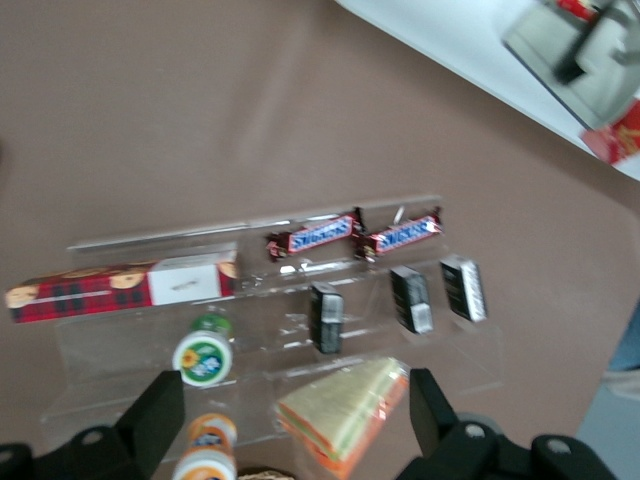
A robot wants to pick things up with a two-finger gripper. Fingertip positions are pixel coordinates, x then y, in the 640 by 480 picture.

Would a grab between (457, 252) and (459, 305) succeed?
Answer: No

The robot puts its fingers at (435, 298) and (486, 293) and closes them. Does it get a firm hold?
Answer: Yes

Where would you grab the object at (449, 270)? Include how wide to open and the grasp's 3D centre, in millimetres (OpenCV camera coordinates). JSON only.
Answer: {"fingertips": [[436, 305], [484, 280]], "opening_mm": 74, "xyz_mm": [177, 67, 499]}

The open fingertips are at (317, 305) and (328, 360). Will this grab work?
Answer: No

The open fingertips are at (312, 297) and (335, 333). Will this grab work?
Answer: No

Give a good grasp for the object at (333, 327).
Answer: [[301, 316], [345, 314]]

